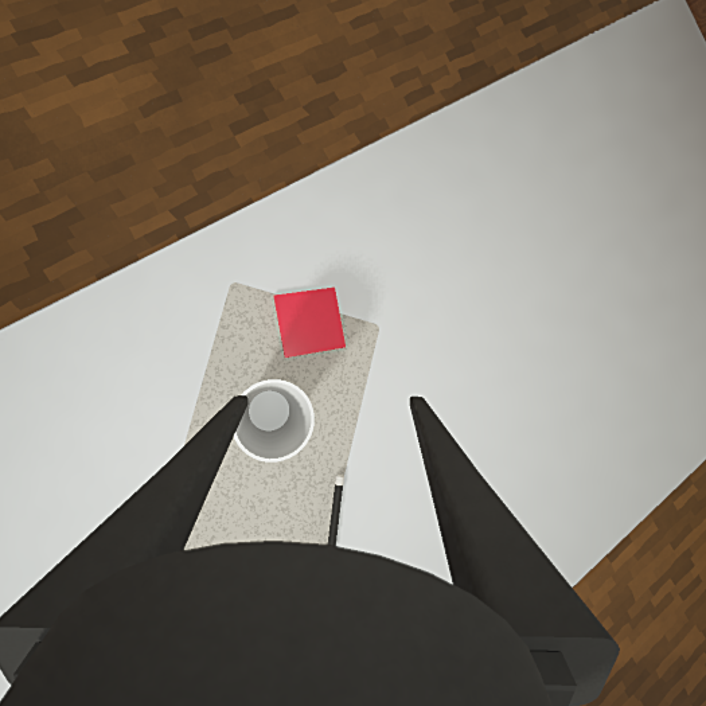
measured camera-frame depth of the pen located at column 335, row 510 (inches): 18.8
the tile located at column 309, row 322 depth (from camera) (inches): 19.2
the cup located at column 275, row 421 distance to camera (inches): 18.6
